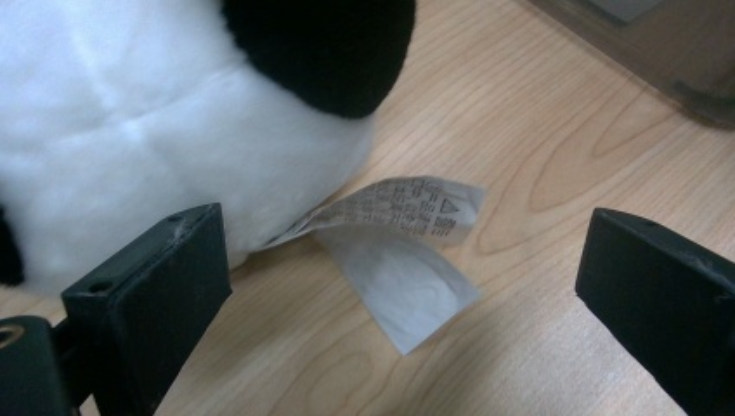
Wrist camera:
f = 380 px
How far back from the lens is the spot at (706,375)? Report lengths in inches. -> I'd estimate 2.4in.
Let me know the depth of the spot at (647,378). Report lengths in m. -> I'd estimate 0.118m.
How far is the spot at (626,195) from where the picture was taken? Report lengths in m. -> About 0.146m.
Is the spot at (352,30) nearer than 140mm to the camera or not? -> yep
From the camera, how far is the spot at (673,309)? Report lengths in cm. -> Estimated at 6.5cm.
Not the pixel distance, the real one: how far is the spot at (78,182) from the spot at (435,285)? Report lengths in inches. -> That's roughly 3.8in.
